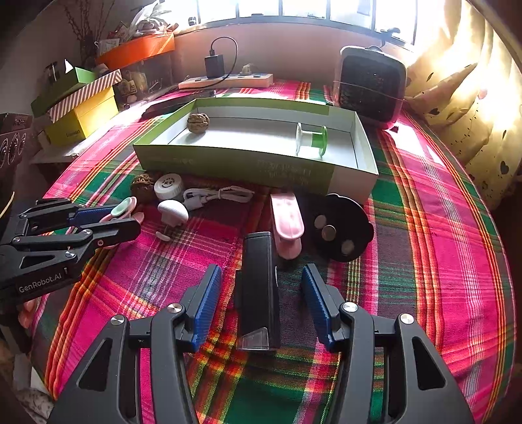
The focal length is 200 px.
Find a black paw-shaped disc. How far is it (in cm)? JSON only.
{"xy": [340, 229], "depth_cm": 12.4}
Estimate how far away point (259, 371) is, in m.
0.088
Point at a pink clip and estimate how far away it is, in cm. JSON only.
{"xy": [287, 221], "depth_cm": 12.6}
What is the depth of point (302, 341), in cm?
9.9
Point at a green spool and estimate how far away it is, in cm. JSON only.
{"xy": [311, 138], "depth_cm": 18.9}
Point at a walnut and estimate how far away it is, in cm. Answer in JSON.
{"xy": [198, 122], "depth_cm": 23.4}
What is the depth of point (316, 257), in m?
0.134
